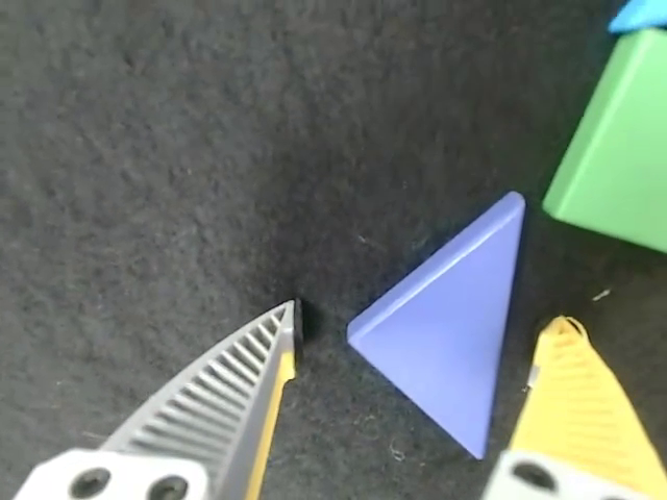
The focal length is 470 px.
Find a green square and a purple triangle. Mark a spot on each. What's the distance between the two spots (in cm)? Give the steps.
Green square: pixel (616, 156), depth ≈ 8.7 cm
Purple triangle: pixel (449, 334), depth ≈ 10.7 cm
Gap in the image plane ≈ 4.4 cm
Depth gap = 10.7 − 8.7 = 2.0 cm
Distance = √(gap in the image plane² + depth gap²) = √(4.4² + 2.0²) = 4.8 cm
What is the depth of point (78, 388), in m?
0.12
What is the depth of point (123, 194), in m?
0.10
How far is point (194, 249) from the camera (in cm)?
10.3
